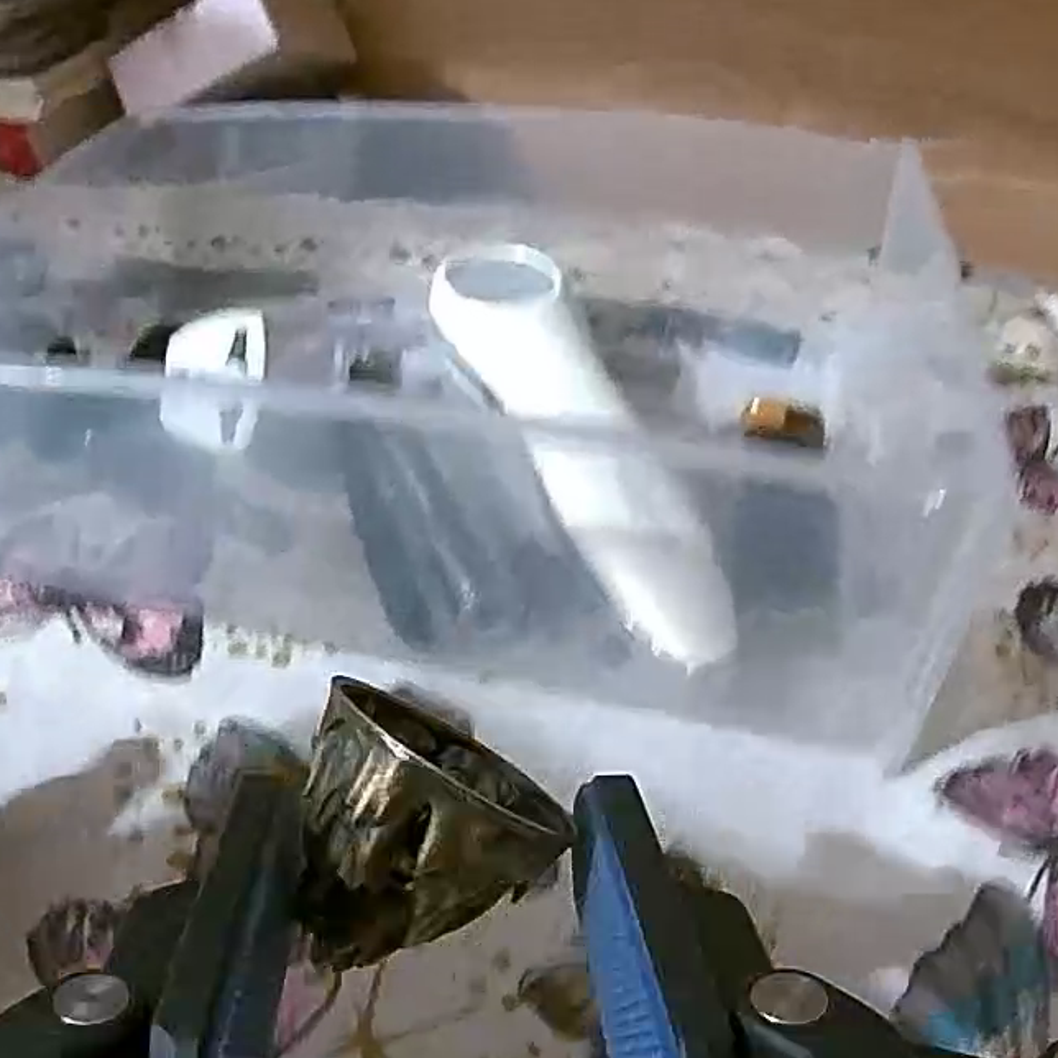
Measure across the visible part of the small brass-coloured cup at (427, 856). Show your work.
Physical size ≈ 2.8 cm
Edges: (300, 808), (526, 894)
Size in pixels = √((526 − 300)² + (894 − 808)²) = 242 px
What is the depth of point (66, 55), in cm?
33.2
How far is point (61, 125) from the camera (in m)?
0.35
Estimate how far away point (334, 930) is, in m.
0.11
